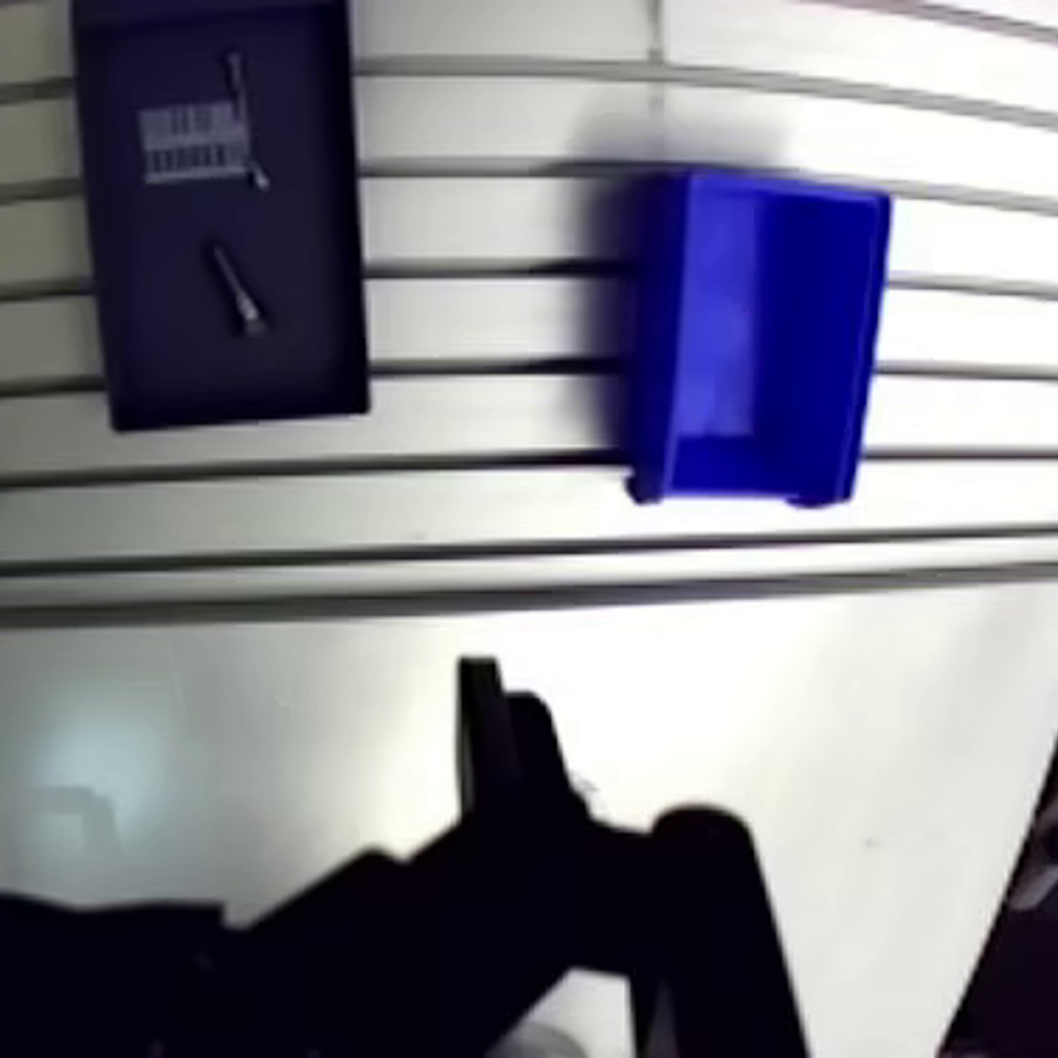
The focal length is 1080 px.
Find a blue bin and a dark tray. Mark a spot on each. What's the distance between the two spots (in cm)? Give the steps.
Blue bin: at (763, 249), depth ≈ 51.1 cm
Dark tray: at (201, 372), depth ≈ 52.0 cm
Gap across the image ≈ 29.1 cm
Depth gap = 52.0 − 51.1 = 0.9 cm
Straight-line distance = √(gap across the image² + depth gap²) = √(29.1² + 0.9²) = 29.1 cm
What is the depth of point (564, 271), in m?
0.521
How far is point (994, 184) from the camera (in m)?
0.498
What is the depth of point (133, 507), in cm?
55.2
